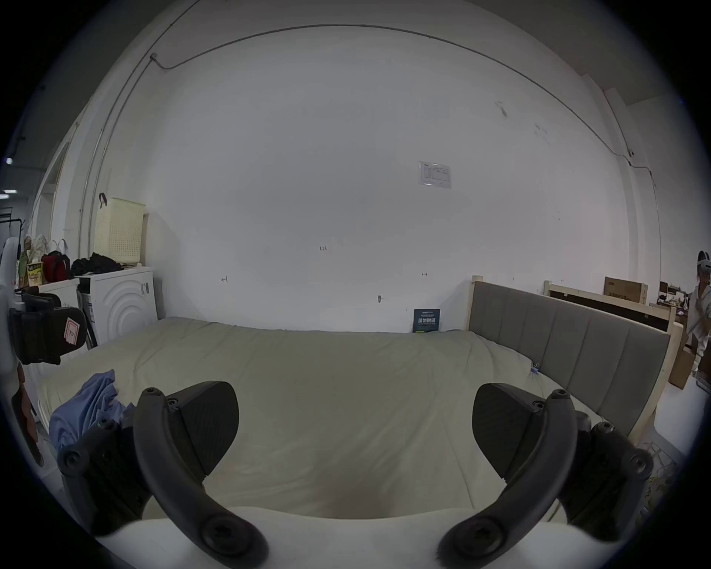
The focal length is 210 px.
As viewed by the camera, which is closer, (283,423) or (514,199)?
(283,423)

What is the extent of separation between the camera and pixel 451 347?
90.5 cm

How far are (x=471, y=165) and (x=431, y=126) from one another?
0.379m

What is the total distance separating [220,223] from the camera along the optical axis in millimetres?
1121

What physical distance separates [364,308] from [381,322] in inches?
5.55

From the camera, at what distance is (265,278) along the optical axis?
117.5 cm

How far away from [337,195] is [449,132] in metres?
0.918

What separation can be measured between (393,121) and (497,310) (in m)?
1.302

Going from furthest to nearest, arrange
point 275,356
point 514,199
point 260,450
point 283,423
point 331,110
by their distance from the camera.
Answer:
point 514,199 → point 331,110 → point 275,356 → point 283,423 → point 260,450

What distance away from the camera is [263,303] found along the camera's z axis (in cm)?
118.9

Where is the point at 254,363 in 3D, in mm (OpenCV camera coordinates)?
(-383, 301, 705)

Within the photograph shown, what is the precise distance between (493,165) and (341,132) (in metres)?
1.077

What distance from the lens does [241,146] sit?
3.489 feet

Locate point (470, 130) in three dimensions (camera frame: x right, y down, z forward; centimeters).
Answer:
(83.0, -110.9, 109.9)

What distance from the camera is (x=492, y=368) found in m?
0.660

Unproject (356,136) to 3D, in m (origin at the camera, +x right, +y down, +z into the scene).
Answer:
(0.002, -0.918, 1.099)

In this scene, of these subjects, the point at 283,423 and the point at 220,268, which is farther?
the point at 220,268

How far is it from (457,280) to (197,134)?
2.166 m

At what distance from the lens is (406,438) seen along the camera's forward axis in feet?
1.325

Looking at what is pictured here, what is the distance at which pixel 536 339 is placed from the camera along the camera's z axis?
60.8 centimetres

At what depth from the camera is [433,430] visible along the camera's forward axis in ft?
1.384

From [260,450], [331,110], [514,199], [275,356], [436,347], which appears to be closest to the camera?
[260,450]

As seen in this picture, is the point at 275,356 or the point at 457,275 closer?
the point at 275,356
